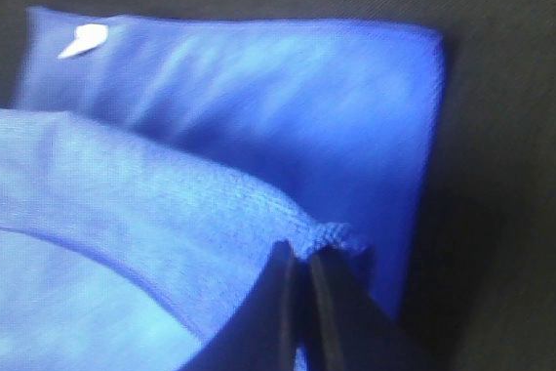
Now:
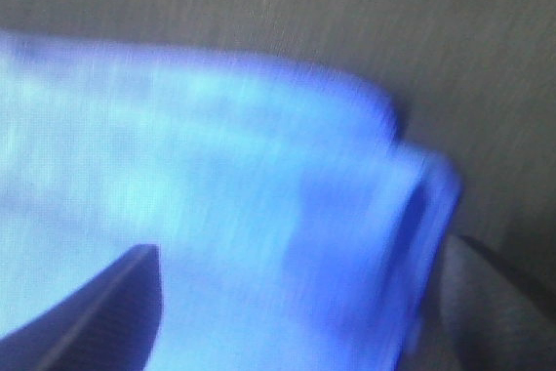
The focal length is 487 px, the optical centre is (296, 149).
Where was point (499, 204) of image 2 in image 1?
[517, 121]
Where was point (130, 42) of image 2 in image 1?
[227, 23]
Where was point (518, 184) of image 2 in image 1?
[531, 105]
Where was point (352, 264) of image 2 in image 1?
[405, 174]
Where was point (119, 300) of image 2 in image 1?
on the gripper
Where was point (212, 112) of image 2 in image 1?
[293, 71]
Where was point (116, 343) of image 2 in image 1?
on the gripper
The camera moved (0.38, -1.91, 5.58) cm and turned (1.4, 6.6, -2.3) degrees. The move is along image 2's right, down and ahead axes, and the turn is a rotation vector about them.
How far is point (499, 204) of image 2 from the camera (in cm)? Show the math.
In image 1: (517, 121)
Lens distortion: small
Corrected for the turn = (517, 121) rotated by (-1.4, -6.6, 2.3) degrees = (453, 141)
Disparity in y = 141 - 204 = -63 px
Pixels from centre = 141 - 149 = -8 px
Depth = (focal length * move down - pixels from centre * move ahead) / disparity = (487 * (-1.91) - (-8) * 5.58) / (-63) = (-930.17 - (-44.64)) / (-63) = -885.53 / (-63) = 14.1 cm
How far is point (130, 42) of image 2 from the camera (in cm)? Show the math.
In image 1: (227, 23)
Lens distortion: small
Corrected for the turn = (227, 23) rotated by (-1.4, -6.6, 2.3) degrees = (174, 29)
Disparity in x = 174 - 130 = 44 px
Pixels from centre = 174 - 296 = -122 px
Depth = (focal length * move right - pixels from centre * move ahead) / disparity = (487 * 0.38 - (-122) * 5.58) / 44 = (185.06 - (-680.76)) / 44 = 865.82 / 44 = 19.7 cm
